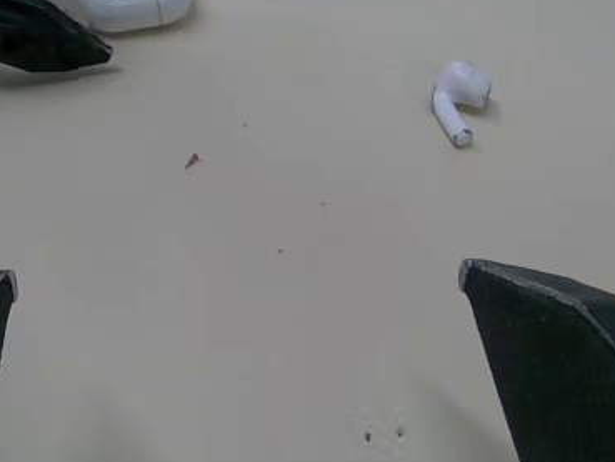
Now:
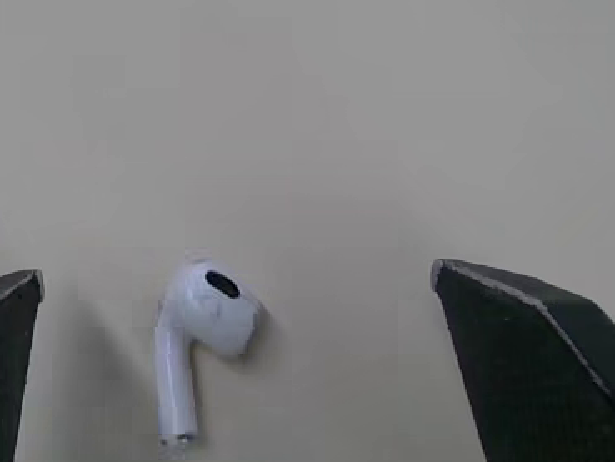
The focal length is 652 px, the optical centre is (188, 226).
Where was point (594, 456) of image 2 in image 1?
on the gripper
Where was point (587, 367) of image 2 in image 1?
on the gripper
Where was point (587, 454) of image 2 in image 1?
on the gripper
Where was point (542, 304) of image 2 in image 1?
on the gripper
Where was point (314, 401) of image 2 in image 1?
[603, 120]
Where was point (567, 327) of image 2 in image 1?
on the gripper
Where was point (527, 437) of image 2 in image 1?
on the gripper
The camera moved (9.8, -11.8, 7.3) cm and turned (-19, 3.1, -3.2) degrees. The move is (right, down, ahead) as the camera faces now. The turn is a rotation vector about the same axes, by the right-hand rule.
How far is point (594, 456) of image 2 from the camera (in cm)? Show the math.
In image 1: it moves with the camera, so can't triangulate
Estimated depth ~ 6.3 cm
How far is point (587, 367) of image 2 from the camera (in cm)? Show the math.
In image 1: it moves with the camera, so can't triangulate
Estimated depth ~ 6.5 cm
